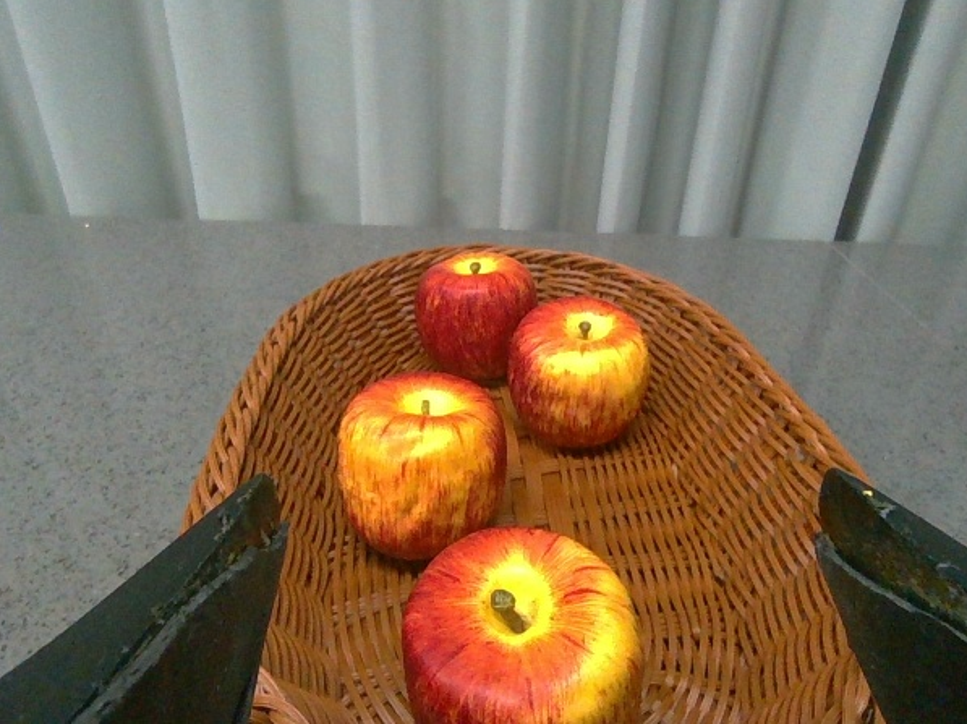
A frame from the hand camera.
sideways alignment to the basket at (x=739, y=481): Right by 10 cm
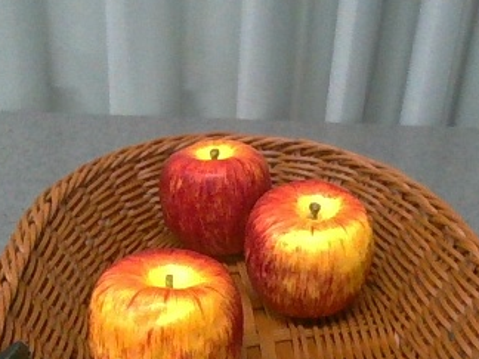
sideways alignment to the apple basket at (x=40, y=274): Left by 10 cm
